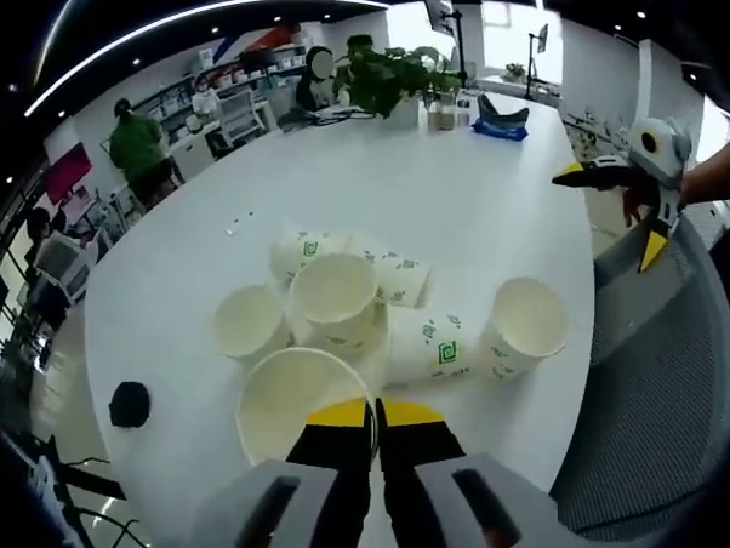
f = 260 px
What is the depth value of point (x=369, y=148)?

Roughly 24.7 inches.

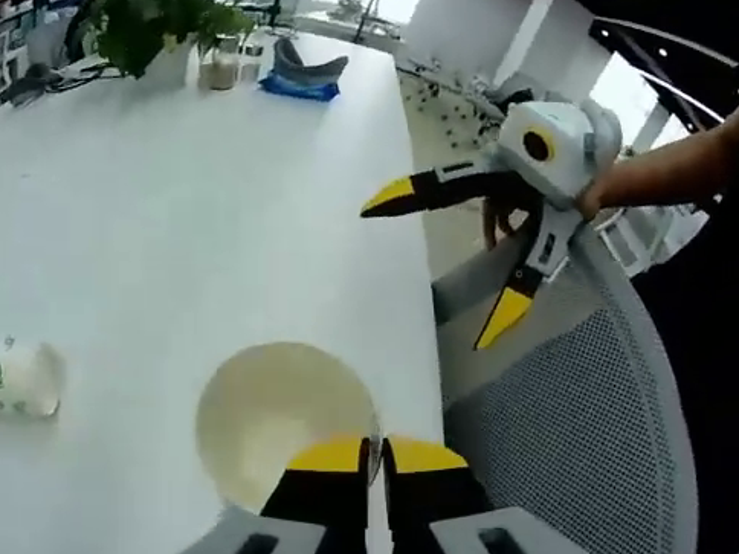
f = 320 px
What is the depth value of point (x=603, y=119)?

Roughly 6.6 inches.

